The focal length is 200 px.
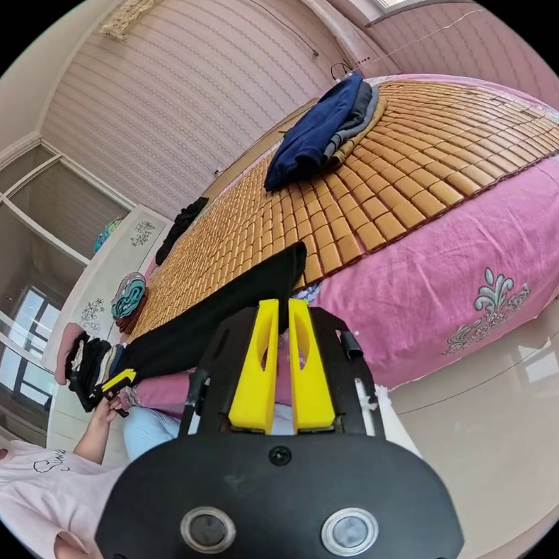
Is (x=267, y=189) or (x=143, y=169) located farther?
(x=143, y=169)

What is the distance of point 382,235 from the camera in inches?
7.20

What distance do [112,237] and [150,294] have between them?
101.6 centimetres

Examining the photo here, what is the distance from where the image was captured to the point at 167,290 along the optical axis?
0.741m

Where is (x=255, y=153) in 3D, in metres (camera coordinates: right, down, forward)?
(-0.149, -0.790, 1.117)

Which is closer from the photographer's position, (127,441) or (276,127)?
(127,441)

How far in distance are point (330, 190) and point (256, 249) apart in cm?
16.2

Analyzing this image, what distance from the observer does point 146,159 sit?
1.556m

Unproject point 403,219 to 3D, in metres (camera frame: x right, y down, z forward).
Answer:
(0.124, -0.063, 0.173)

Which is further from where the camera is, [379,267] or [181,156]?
[181,156]

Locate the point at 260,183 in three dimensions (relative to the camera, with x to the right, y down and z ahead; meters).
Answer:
(-0.061, -0.313, 0.611)

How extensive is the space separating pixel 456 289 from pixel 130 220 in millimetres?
2360

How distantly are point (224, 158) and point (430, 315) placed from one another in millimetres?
2078

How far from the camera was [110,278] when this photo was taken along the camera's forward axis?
4.278 feet

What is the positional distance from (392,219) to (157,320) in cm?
74.0

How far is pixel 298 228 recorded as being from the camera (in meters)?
0.296

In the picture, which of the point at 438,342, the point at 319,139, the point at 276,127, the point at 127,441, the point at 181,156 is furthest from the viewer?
the point at 181,156

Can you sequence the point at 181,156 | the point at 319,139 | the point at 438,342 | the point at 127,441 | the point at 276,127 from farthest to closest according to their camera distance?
the point at 181,156
the point at 276,127
the point at 127,441
the point at 319,139
the point at 438,342

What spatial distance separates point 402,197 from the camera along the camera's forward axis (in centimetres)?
18.6

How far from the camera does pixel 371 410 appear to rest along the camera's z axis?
54 mm

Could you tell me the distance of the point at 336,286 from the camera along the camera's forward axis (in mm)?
196

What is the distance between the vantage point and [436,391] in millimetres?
400

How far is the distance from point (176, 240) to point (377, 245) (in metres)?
1.433
